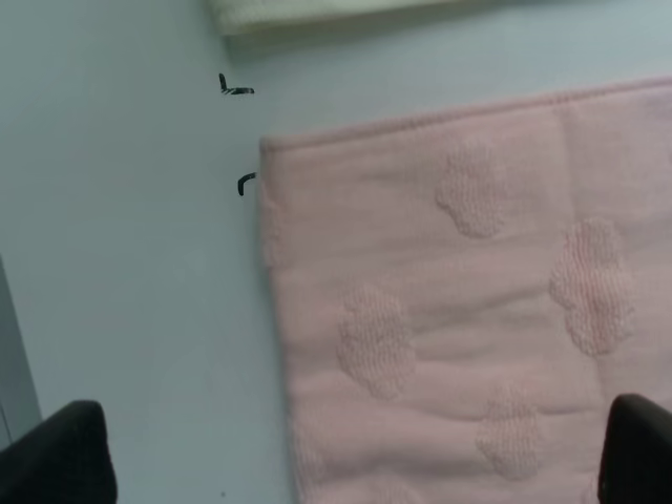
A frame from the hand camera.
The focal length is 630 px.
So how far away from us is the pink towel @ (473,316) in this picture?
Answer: Its depth is about 9.5 inches.
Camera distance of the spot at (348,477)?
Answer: 9.7 inches, roughly.
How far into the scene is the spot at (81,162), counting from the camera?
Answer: It's about 9.5 inches away.
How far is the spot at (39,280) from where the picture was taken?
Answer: 9.7 inches from the camera.
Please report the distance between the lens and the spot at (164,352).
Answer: Close to 9.8 inches.
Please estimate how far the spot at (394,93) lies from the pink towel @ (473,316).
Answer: Around 3.5 inches, point to point.
